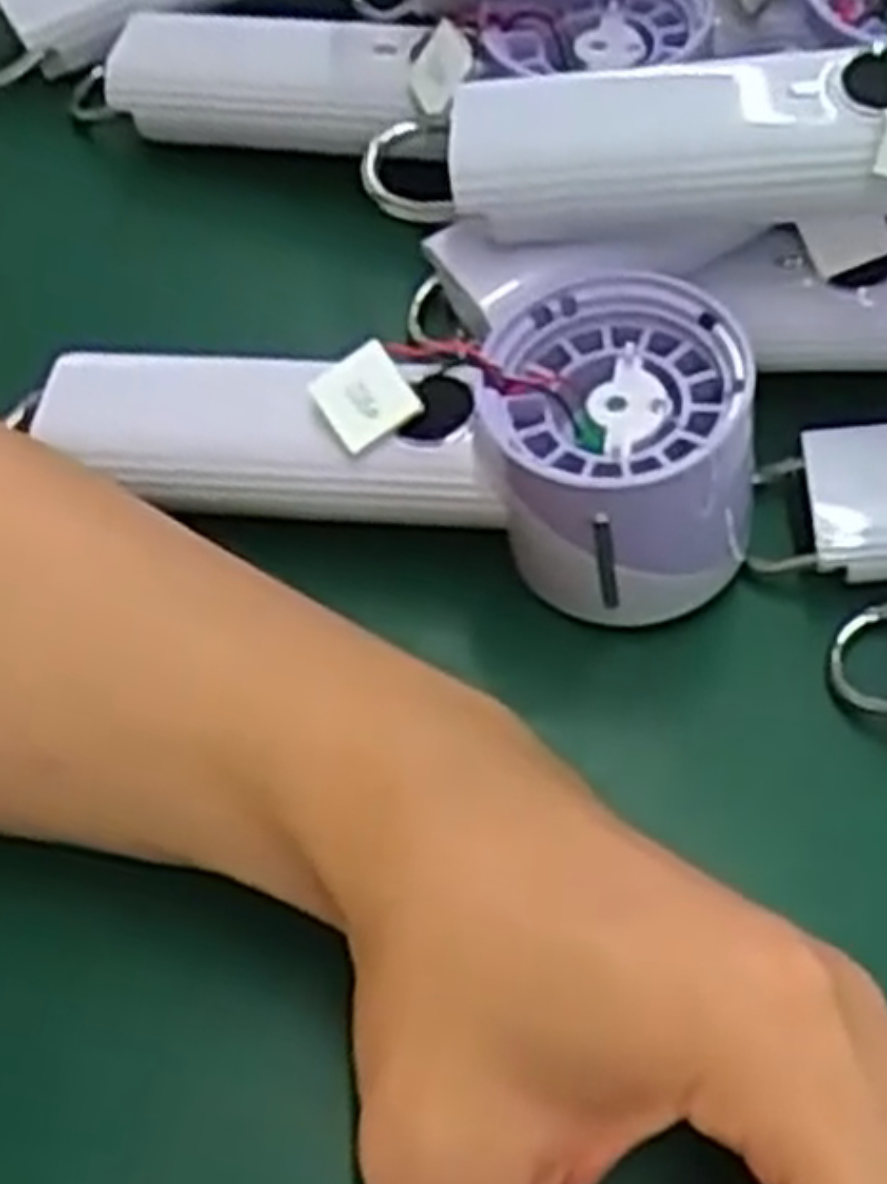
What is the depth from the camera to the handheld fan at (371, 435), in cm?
33.8
